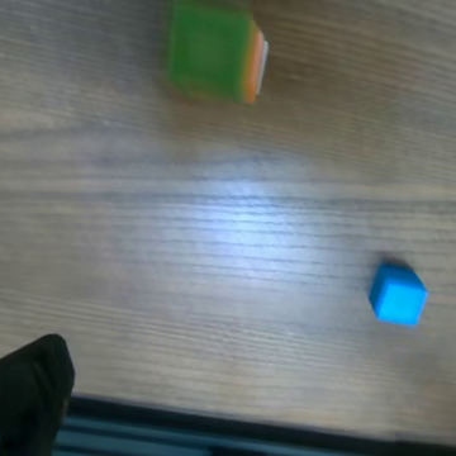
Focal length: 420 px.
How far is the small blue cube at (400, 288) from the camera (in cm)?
27.3
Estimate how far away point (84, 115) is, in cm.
23.8
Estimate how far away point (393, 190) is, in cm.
25.5
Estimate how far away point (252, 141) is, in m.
0.244
